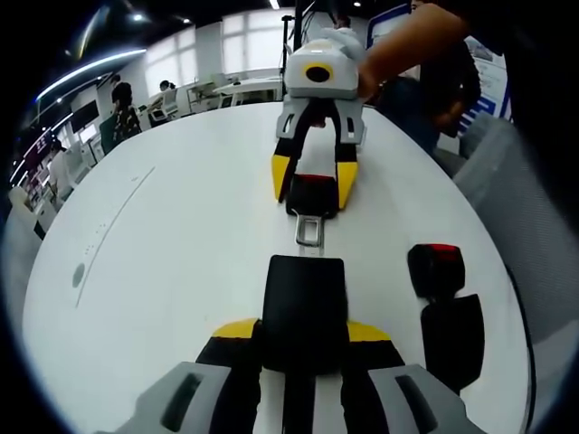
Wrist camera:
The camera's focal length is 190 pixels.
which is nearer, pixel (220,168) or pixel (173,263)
pixel (173,263)
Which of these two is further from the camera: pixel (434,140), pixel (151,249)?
pixel (434,140)
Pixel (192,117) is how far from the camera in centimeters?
53.5
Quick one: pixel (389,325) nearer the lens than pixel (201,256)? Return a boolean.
true
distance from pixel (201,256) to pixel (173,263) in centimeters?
3.2
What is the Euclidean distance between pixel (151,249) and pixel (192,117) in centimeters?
63.1
